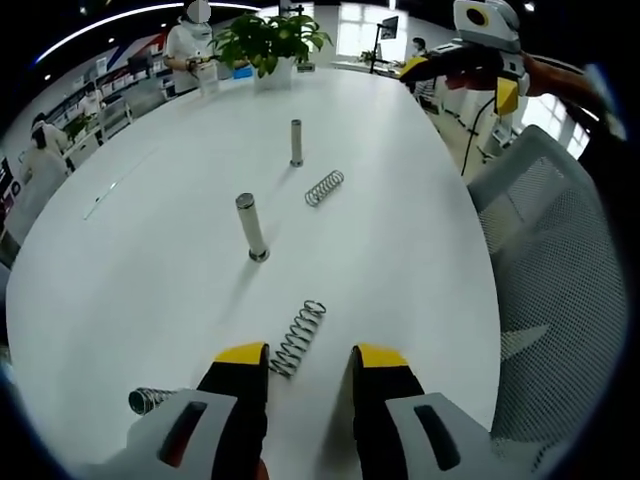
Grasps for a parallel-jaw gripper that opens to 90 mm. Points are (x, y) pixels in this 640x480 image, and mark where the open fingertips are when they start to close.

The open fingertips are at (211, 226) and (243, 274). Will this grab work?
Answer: No

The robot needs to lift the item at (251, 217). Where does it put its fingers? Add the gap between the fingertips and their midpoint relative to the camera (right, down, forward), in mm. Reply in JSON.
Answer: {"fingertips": [[215, 238], [292, 224]], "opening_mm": 56, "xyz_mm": [-43, -12, 143]}

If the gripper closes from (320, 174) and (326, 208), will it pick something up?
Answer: No

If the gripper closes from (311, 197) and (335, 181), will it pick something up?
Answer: No

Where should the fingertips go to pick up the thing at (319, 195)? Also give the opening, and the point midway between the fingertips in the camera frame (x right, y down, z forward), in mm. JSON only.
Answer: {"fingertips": [[311, 182], [335, 195]], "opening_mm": 32, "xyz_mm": [9, -63, 213]}

